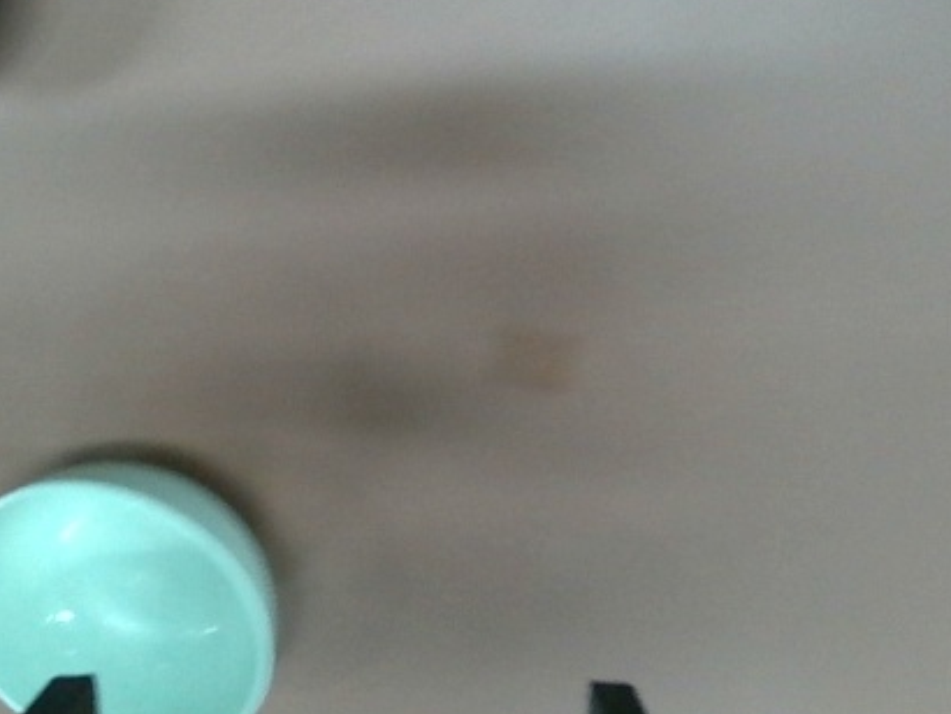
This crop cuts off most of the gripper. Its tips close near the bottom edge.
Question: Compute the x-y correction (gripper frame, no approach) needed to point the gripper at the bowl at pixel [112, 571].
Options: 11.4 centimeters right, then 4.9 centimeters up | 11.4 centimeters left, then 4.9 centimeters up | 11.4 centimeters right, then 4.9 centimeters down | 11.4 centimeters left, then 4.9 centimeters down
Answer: 11.4 centimeters left, then 4.9 centimeters down

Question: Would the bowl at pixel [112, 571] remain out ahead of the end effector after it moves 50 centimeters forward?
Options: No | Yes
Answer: No

